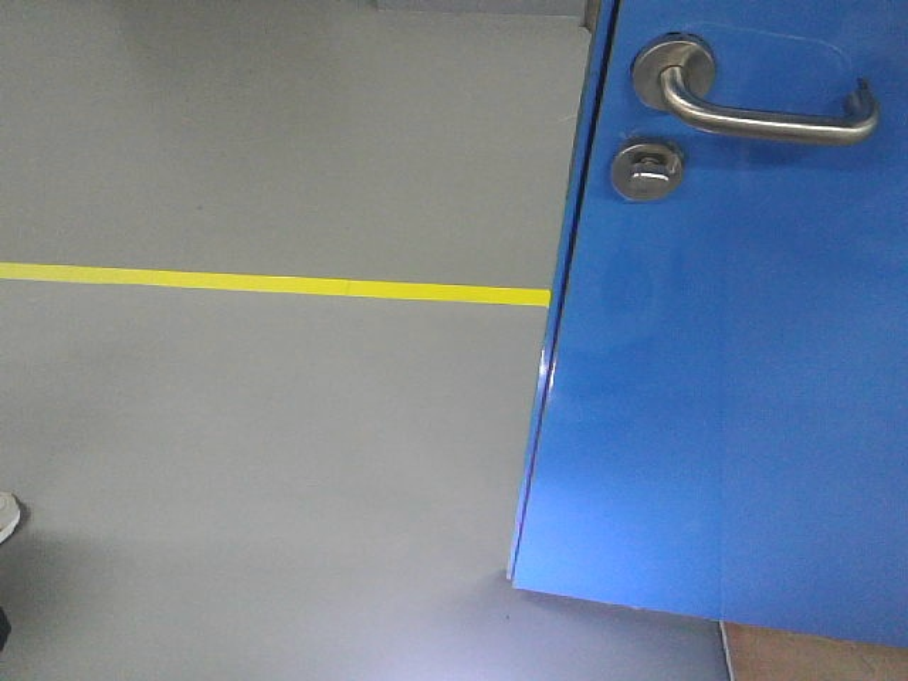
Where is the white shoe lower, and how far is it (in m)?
(10, 511), 1.316 m
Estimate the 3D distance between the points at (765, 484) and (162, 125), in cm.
219.5
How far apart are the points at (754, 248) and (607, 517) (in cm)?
52.1
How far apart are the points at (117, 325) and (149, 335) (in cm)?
10.4
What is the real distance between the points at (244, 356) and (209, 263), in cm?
34.3
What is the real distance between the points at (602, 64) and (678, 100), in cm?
7.1
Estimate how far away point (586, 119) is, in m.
0.53
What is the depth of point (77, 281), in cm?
179.3
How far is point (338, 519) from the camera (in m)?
1.37
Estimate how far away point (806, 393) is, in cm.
71.6
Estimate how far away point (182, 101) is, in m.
2.34
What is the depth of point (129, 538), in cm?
135.6
